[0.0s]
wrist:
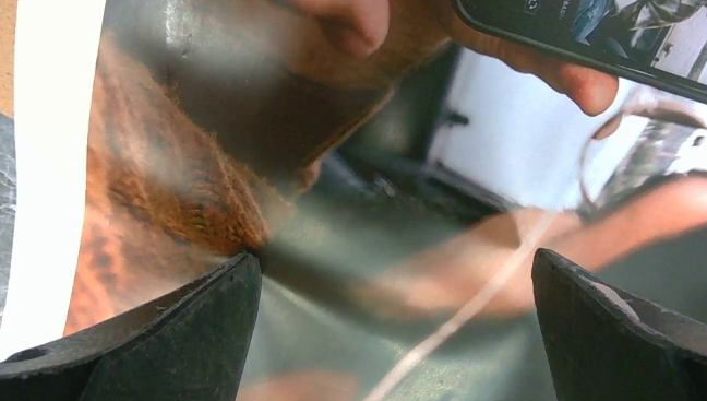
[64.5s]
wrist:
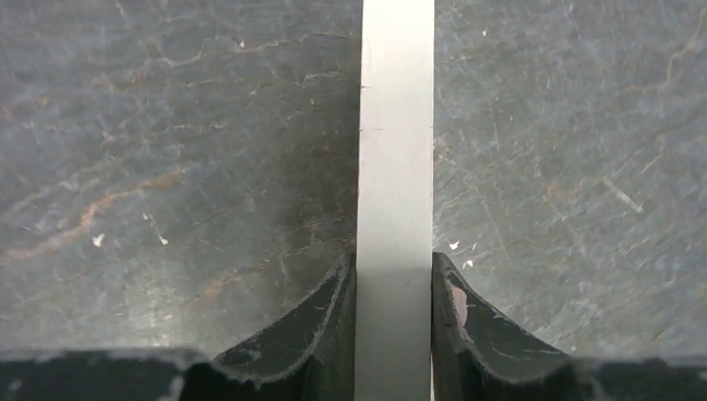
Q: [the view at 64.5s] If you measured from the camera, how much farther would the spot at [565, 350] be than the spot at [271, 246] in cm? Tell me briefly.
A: Roughly 6.6 cm.
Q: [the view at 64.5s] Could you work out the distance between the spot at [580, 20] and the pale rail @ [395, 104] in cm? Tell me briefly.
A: The distance is about 51.3 cm.
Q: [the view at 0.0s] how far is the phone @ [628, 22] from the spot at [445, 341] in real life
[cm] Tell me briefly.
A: About 12.2 cm.
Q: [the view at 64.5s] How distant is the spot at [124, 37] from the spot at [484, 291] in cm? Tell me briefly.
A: Around 40.2 cm.
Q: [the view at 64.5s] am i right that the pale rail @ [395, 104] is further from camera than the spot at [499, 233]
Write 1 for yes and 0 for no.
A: 0
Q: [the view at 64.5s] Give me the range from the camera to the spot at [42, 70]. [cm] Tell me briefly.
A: About 39.7 cm from the camera.
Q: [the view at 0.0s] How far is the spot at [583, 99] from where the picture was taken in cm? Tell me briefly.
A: 13.8 cm.
